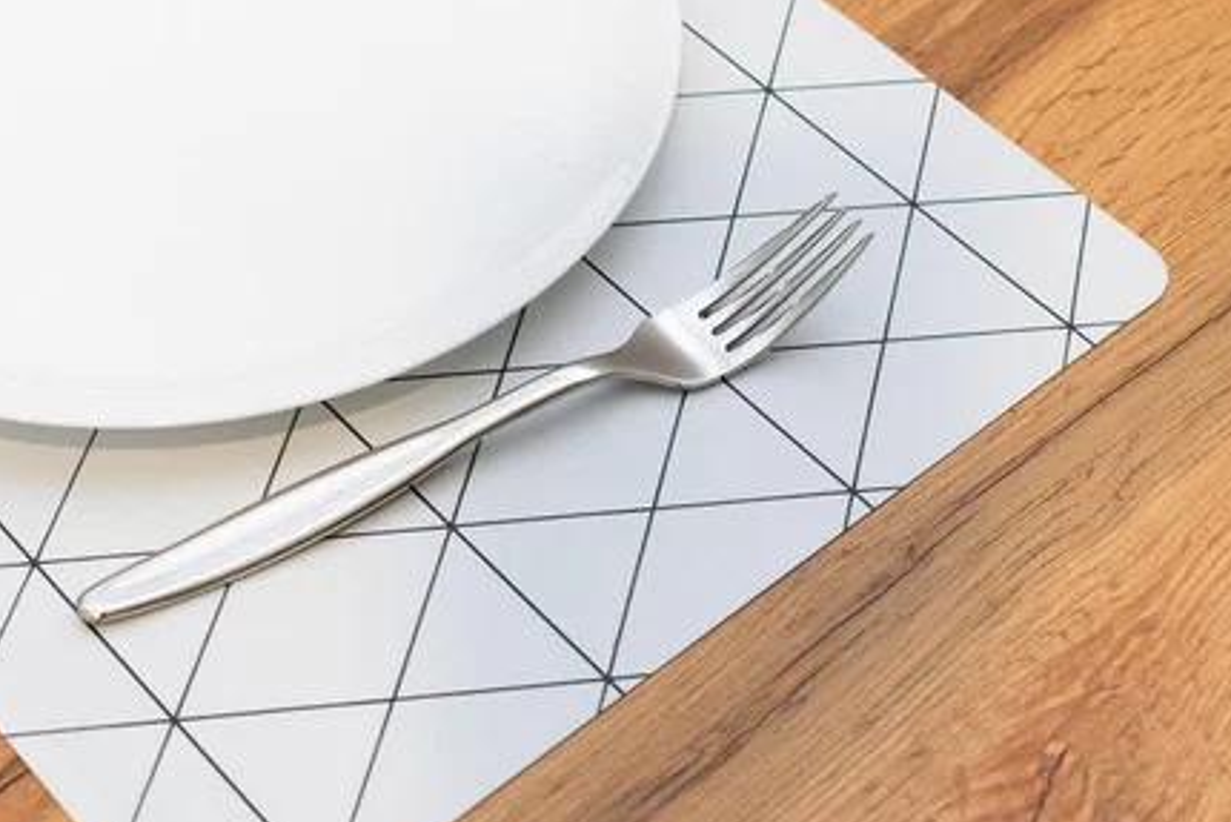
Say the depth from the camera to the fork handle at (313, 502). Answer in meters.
Roughly 0.597m
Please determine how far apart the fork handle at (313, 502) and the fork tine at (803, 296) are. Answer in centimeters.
Roughly 11.7cm
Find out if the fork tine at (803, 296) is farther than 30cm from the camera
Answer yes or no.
Yes
